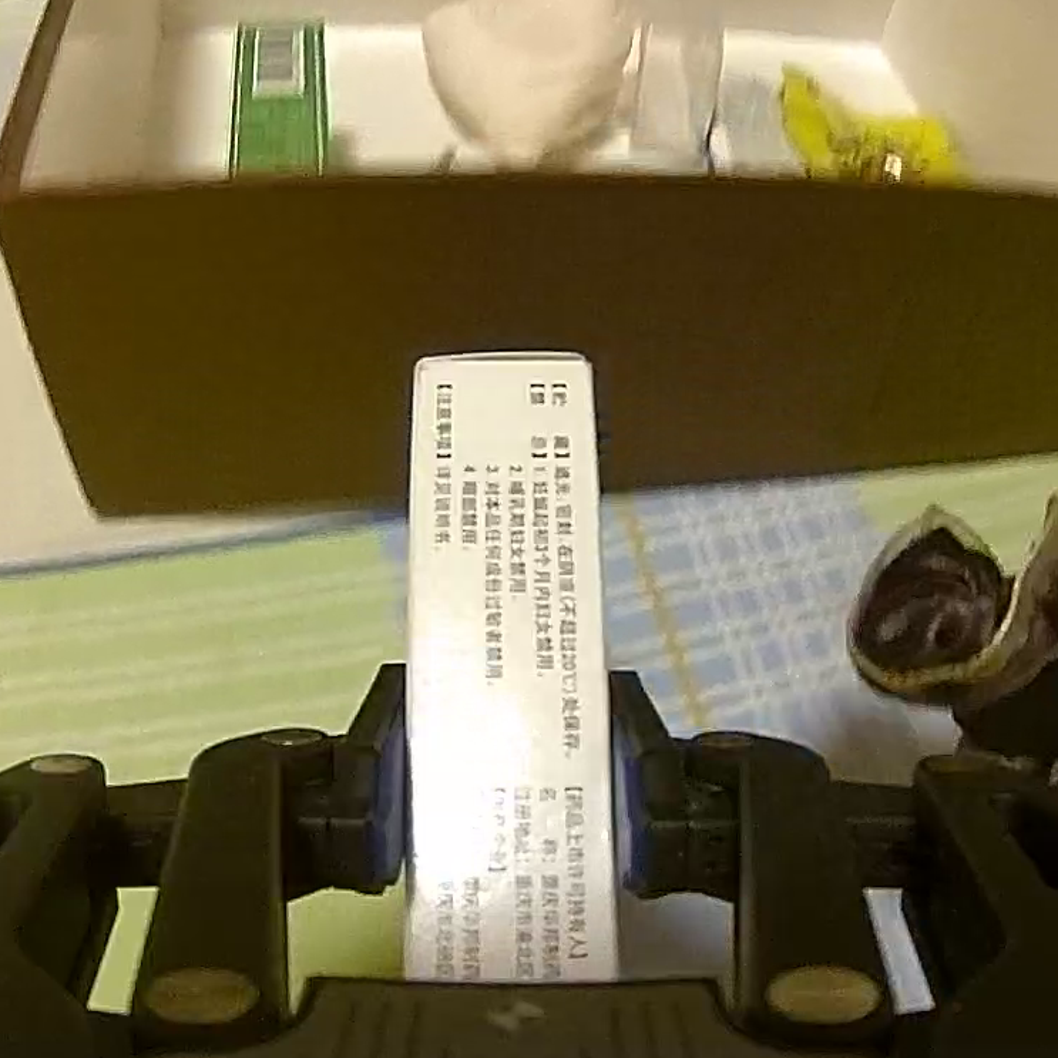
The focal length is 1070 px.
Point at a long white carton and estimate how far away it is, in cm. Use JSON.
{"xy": [503, 611], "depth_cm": 13.8}
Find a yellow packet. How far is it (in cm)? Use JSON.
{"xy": [862, 137], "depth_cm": 41.2}
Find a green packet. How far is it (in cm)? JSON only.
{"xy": [276, 94], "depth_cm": 31.1}
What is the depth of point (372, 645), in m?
0.273
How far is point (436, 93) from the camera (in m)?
0.409
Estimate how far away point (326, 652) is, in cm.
27.0
